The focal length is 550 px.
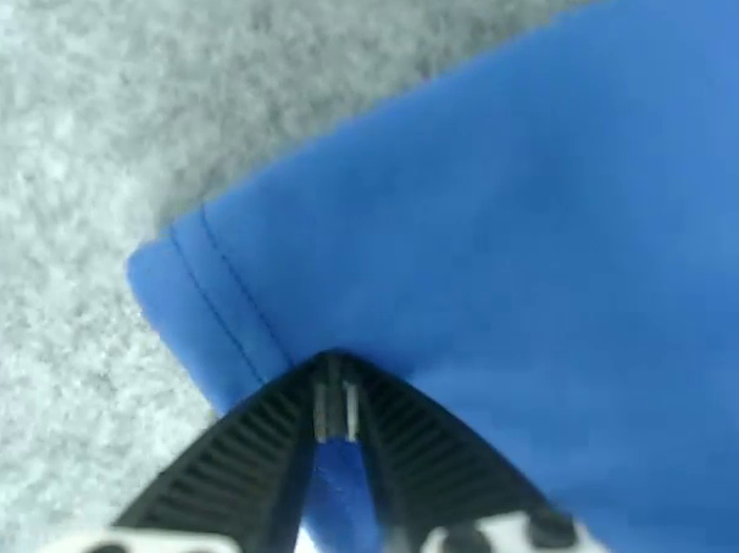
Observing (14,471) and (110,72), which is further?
(14,471)

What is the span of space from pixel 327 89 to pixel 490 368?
0.070m

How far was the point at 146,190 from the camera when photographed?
119 millimetres

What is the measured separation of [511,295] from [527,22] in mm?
56

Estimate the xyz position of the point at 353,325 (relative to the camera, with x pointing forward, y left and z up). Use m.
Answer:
(0.121, 0.004, -0.011)

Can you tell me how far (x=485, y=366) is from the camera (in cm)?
12.5

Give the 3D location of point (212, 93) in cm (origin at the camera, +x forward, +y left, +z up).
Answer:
(11.3, 3.2, 3.7)

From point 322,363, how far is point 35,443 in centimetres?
7.8

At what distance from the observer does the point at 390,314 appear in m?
0.122

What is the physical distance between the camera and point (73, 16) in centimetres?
10.9

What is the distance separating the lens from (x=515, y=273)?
0.121 m

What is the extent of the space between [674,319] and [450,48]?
3.02 inches

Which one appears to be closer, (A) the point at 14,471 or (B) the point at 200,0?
(B) the point at 200,0

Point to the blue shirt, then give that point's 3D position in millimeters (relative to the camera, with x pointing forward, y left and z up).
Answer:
(533, 261), at (120, -36, 3)

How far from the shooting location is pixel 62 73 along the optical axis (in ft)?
0.368

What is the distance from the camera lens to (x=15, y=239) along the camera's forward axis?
0.123 metres

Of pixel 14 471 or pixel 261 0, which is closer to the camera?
pixel 261 0

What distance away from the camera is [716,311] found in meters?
0.121
